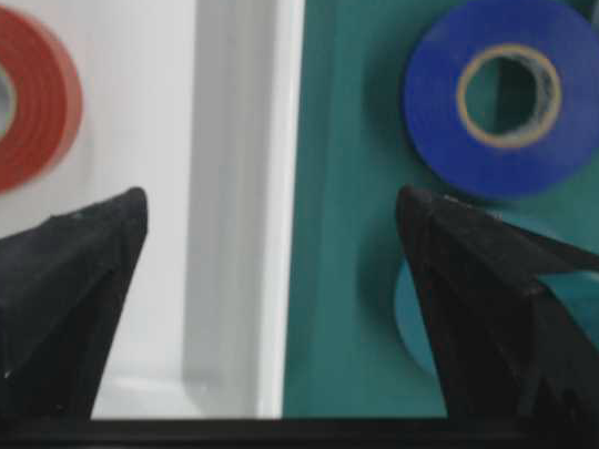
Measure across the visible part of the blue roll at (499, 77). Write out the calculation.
Real size ≈ 7.3 cm
Edges: (461, 7), (556, 182)
Size in the image = sqrt((556 - 461)^2 + (182 - 7)^2) = 199 px
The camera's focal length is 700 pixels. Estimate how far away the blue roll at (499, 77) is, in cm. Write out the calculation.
Distance = focal length * real size / size in the image = 700 * 7.3 / 199 = 25.7 cm
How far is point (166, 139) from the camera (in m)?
0.280
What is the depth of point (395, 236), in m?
0.283
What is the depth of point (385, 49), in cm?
27.3
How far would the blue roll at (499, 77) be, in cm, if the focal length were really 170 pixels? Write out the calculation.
Distance = focal length * real size / size in the image = 170 * 7.3 / 199 = 6.2 cm
